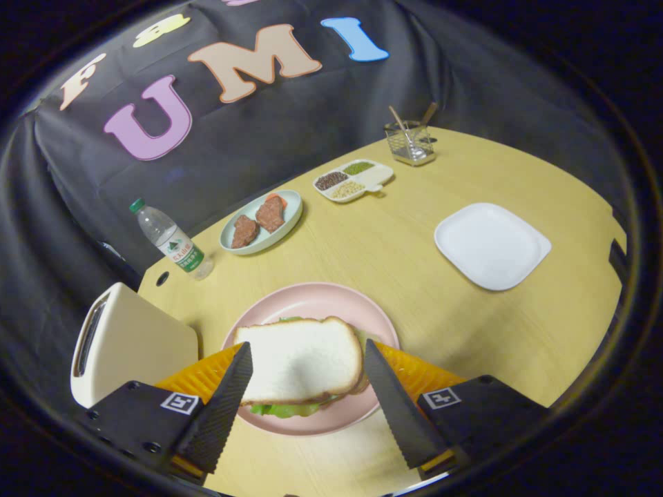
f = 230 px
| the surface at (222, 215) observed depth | 75.4 cm |
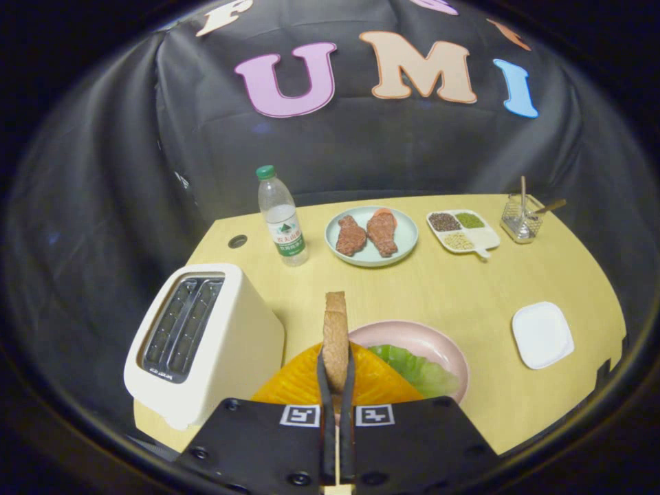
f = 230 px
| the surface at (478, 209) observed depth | 56.7 cm |
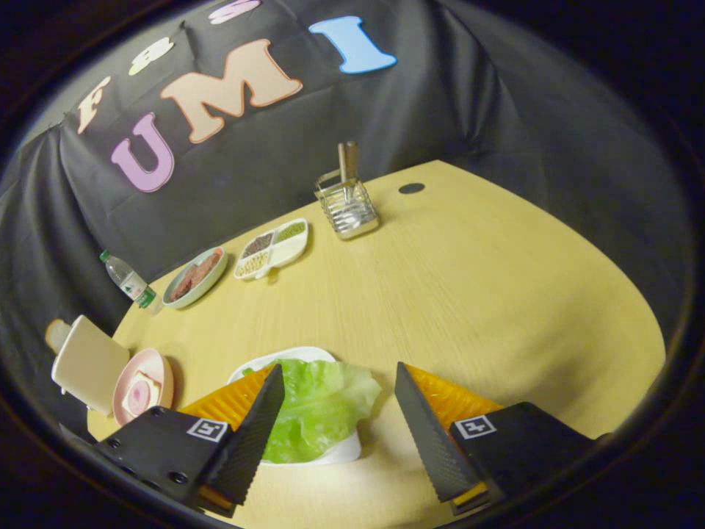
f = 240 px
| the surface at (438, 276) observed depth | 24.3 cm |
